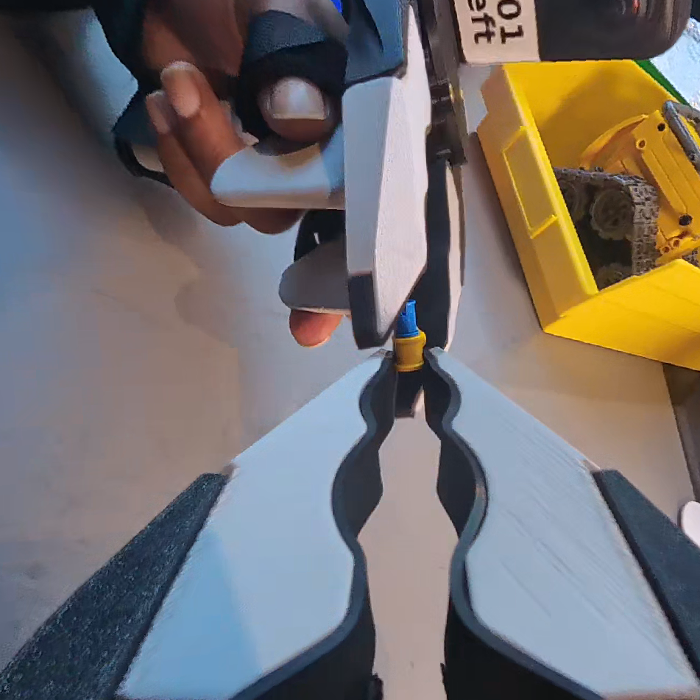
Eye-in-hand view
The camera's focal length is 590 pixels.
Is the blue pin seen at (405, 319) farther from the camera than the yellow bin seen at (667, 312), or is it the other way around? The yellow bin
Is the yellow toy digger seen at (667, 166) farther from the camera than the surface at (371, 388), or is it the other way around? The yellow toy digger seen at (667, 166)
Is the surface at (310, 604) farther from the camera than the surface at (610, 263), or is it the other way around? The surface at (610, 263)
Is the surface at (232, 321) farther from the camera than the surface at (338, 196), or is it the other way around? The surface at (232, 321)
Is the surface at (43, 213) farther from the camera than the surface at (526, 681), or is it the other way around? The surface at (43, 213)
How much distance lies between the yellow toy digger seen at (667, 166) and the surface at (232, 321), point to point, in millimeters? 329 mm
